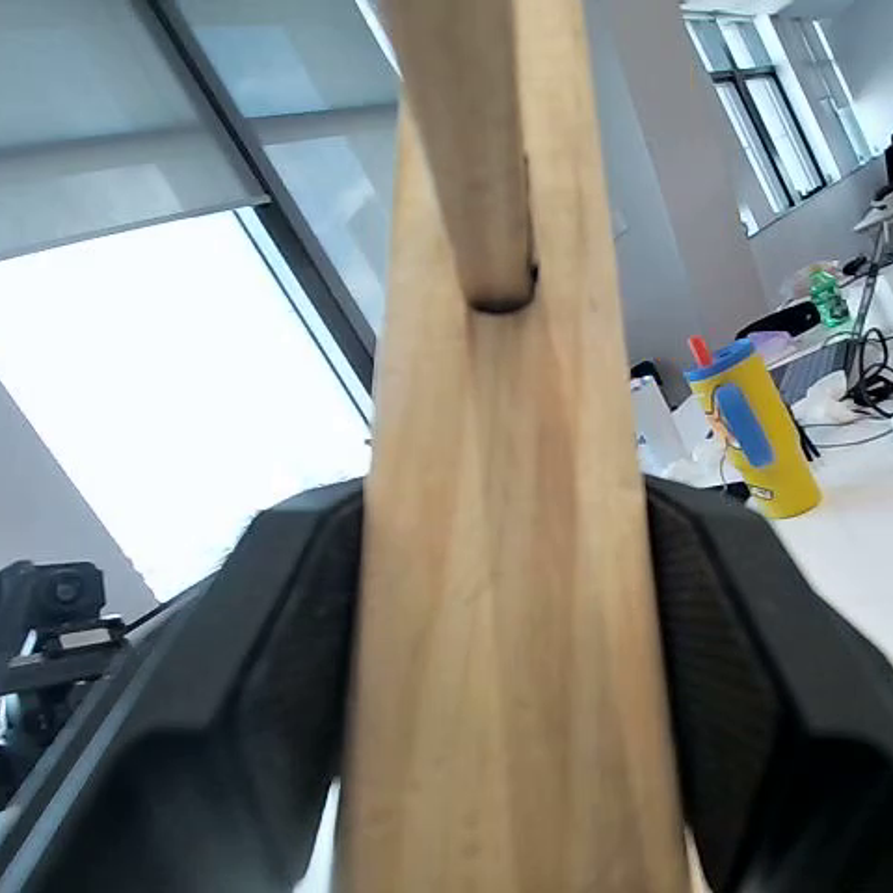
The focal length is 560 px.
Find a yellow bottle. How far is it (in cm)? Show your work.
Location: (745, 408)
Edge pixels: (716, 353), (800, 513)
Size in pixels = sqrt((800 - 716)^2 + (513 - 353)^2) = 181 px
True size: about 21.6 cm
Distance = focal length * true size / size in pixels = 560 * 21.6 / 181 = 66.8 cm
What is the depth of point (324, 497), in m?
0.077
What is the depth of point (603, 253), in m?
0.091
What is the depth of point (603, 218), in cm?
9.4
